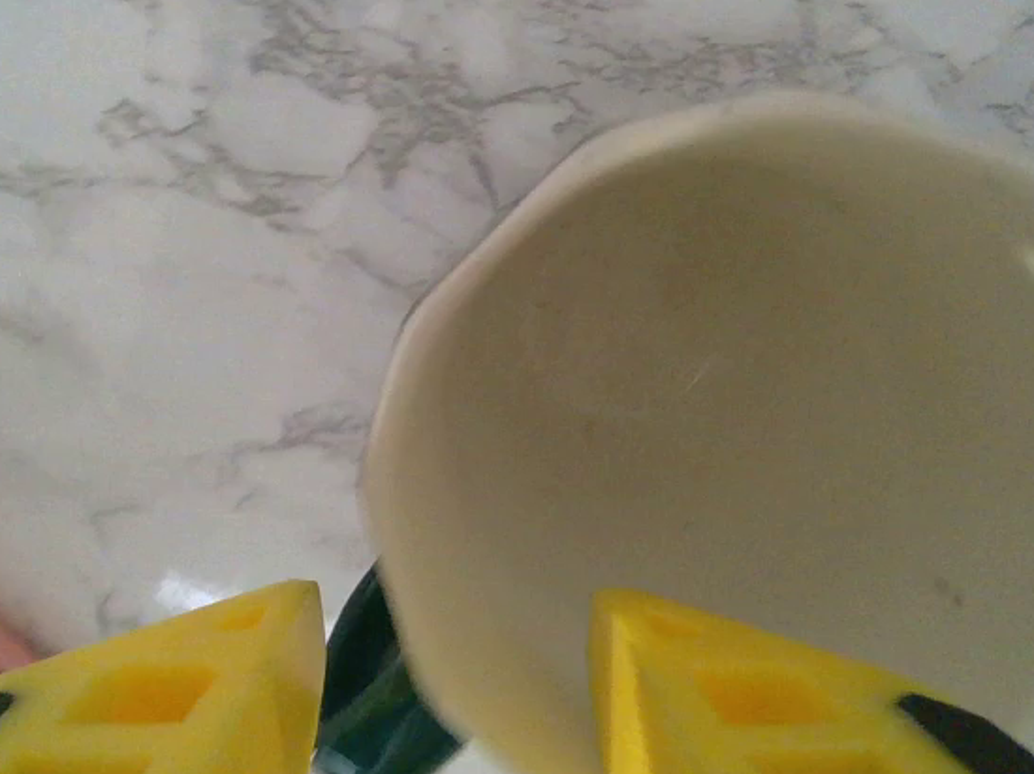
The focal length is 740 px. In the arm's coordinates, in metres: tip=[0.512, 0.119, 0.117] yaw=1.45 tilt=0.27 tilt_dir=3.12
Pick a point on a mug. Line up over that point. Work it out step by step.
Mug: at (736, 376)
Going straight down, the gripper lands at: (457, 620)
Offset right in the image ≈ 0.063 m
Offset up in the image ≈ 0.013 m
Image right, in the arm's axes = (cos(yaw), sin(yaw)) = (cos(1.45), sin(1.45)) = (0.121, 0.993)
Image up, in the arm's axes = (-sin(yaw), cos(yaw)) = (-0.993, 0.121)
Move = offset right · image right + offset up · image up = 0.063 · (0.121, 0.993) + 0.013 · (-0.993, 0.121) = (-0.005, 0.064) m
Target = tip + move = (0.512, 0.119) + (-0.005, 0.064) = (0.507, 0.183) m
Distance to move = √((-0.005)² + 0.064²) = 0.064 m
Lined up to begin with (within 0.02 m)? 0.064 ≥ 0.02, so no
